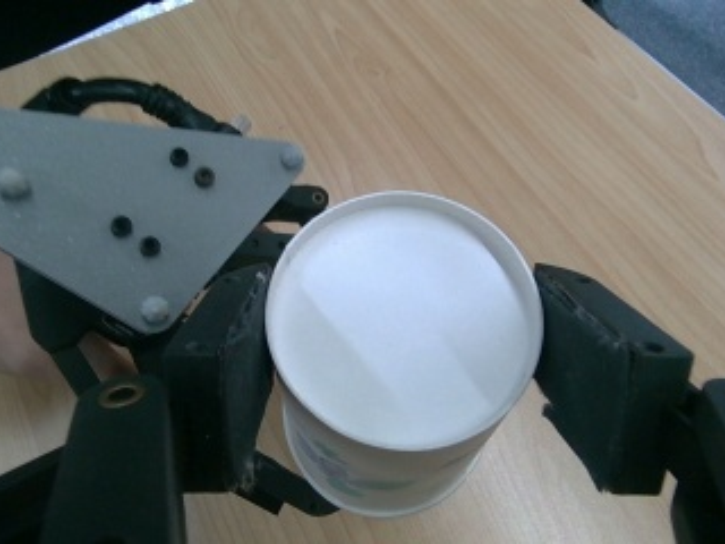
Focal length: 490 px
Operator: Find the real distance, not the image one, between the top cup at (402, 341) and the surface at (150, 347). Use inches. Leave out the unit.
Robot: 3.9
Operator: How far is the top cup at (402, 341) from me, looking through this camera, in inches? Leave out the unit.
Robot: 3.6
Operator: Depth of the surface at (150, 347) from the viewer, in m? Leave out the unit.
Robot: 0.154
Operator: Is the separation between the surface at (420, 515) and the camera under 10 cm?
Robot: No.
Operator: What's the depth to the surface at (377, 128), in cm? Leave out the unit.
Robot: 37.2
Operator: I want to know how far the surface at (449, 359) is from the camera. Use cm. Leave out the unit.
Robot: 8.9
